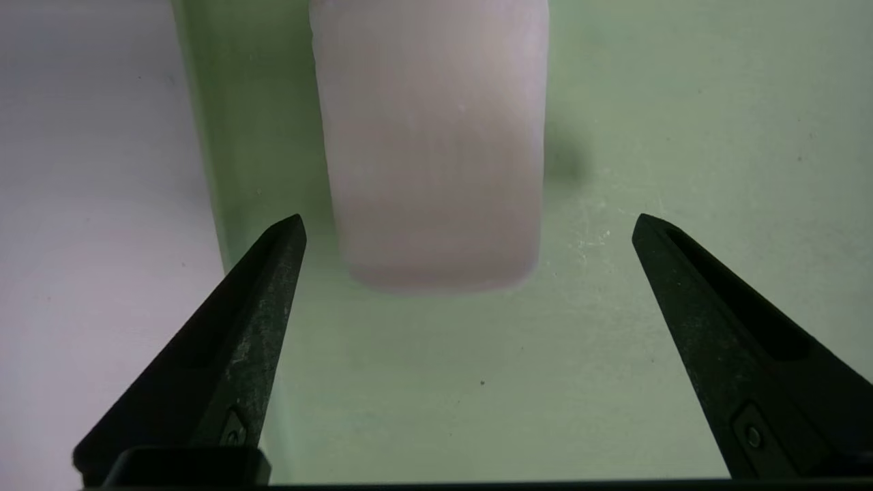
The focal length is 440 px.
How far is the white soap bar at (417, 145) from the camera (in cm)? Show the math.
Real size: about 5.8 cm
Edge pixels: (325, 145), (543, 145)
Size in the image = 543 - 325 = 218 px
Depth = focal length * real size / size in the image = 440 * 5.8 / 218 = 11.7 cm
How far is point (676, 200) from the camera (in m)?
0.148
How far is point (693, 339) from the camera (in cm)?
9.5
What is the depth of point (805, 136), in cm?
14.0
